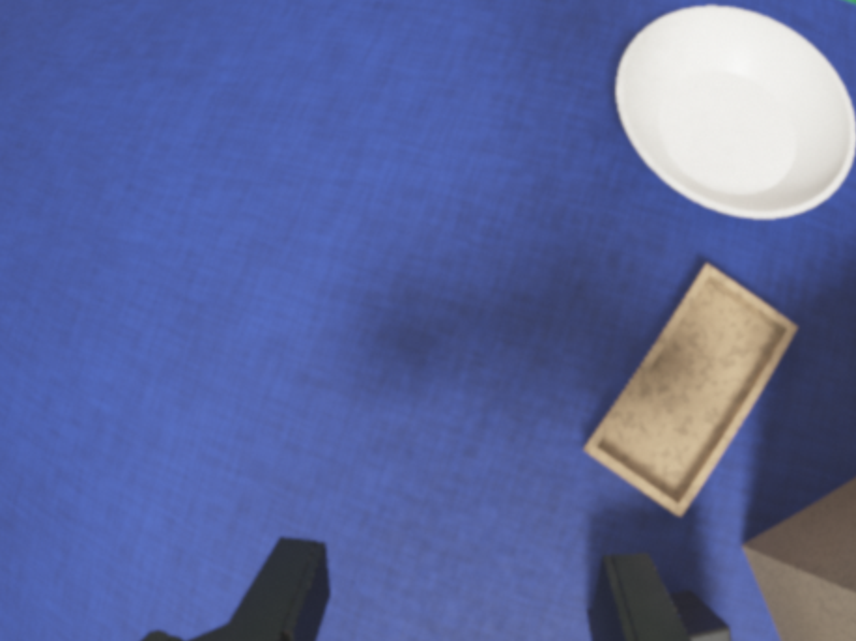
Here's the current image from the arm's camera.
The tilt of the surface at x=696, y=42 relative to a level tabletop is 50 degrees.
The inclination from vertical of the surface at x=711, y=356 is 90 degrees.
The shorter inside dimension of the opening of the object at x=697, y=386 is 35 millimetres.
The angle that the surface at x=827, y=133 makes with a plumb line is 39 degrees.
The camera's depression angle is 72 degrees.
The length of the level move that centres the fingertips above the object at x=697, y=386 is 86 millimetres.
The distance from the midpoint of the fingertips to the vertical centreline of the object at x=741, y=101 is 181 millimetres.
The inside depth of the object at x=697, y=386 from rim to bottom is 8 millimetres.
